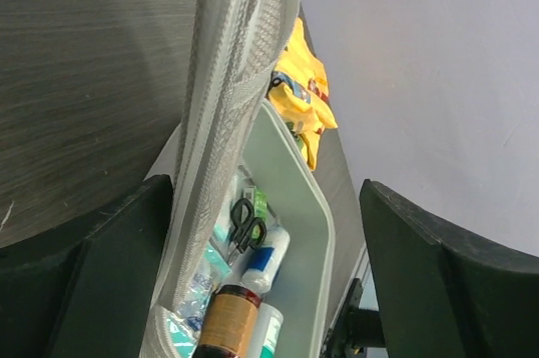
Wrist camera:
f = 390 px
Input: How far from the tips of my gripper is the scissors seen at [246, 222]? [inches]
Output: 11 inches.
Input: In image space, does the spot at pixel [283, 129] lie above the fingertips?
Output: Yes.
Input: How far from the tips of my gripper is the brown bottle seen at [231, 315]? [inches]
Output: 10 inches.
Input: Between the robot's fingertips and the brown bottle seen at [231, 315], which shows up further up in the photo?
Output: The robot's fingertips.
